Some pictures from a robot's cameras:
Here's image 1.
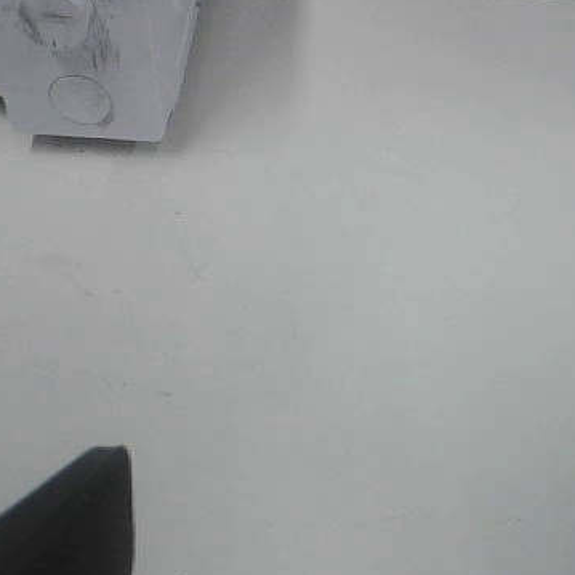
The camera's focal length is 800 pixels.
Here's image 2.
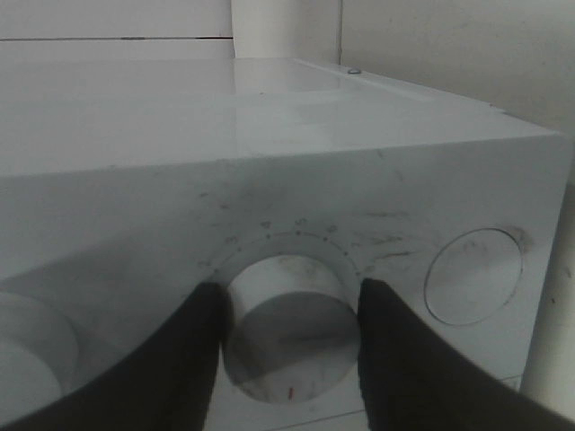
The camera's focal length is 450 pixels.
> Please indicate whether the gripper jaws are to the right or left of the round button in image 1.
right
